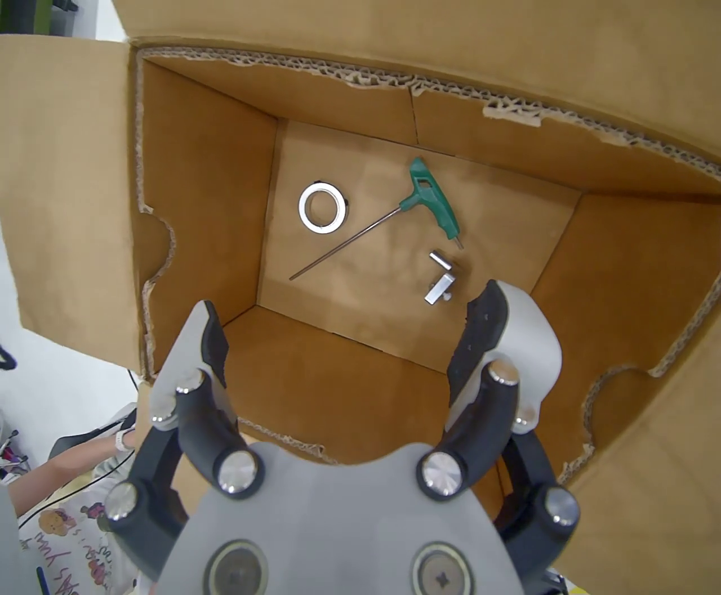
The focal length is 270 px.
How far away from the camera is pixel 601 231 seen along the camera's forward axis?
179 millimetres

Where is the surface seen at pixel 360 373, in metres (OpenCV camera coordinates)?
(0.011, 0.089, 0.279)

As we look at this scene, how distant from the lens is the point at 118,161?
0.147 m

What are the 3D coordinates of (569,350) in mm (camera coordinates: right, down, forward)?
(154, 43, 176)

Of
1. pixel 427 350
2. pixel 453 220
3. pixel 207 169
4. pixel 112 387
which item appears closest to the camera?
pixel 207 169

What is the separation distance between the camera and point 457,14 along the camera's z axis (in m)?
0.077

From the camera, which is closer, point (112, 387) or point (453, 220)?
point (453, 220)

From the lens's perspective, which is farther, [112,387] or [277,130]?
[112,387]

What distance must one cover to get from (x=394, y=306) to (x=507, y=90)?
22.6 centimetres

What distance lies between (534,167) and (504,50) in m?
0.130

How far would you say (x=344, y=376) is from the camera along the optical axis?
0.886 ft

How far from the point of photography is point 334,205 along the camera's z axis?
27.9cm

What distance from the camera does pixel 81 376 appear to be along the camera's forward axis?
5.476 feet

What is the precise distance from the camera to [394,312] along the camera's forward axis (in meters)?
0.301

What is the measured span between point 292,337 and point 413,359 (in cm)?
14.3

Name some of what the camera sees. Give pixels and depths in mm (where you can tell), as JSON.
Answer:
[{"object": "open box", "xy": [209, 186], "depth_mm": 209}, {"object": "green-handled hex key", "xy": [433, 198], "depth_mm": 240}, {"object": "small bracket", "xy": [439, 290], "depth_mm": 252}, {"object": "metal ring", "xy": [305, 209]}]

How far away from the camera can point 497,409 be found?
0.071 m

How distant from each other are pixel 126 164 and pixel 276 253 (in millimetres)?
176
